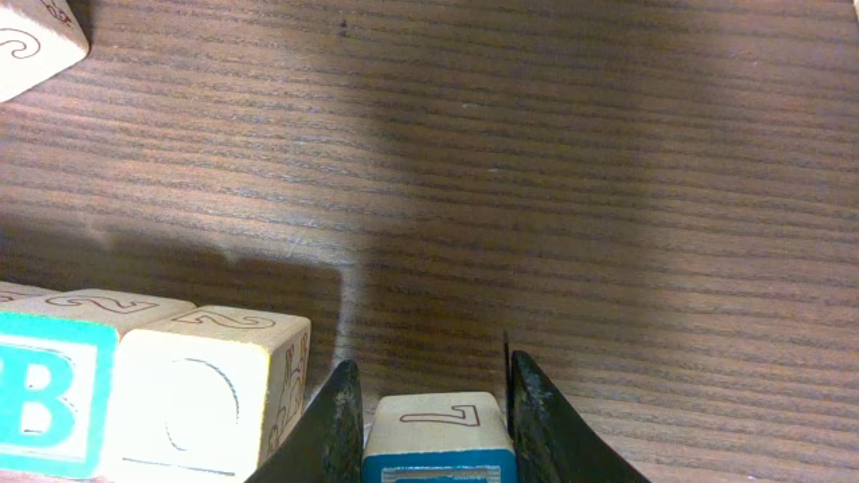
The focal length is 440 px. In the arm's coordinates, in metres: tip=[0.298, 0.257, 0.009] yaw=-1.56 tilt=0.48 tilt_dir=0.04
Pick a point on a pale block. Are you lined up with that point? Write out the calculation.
Pale block: pixel (212, 362)
Where the gripper would land: (424, 399)
Offset right in the image ≈ -0.040 m
Offset up in the image ≈ 0.009 m
Image right, in the arm's axes = (cos(yaw), sin(yaw)) = (cos(-1.56), sin(-1.56)) = (0.011, -1.000)
Image up, in the arm's axes = (-sin(yaw), cos(yaw)) = (1.000, 0.011)
Move = offset right × image right + offset up × image up = -0.040 × (0.011, -1.000) + 0.009 × (1.000, 0.011) = (0.009, 0.040) m
New position = tip + move = (0.298, 0.257) + (0.009, 0.040) = (0.307, 0.297) m
Length of the move = √(0.009² + 0.040²) = 0.041 m
Lined up (within 0.02 m)? 0.041 ≥ 0.02, so no
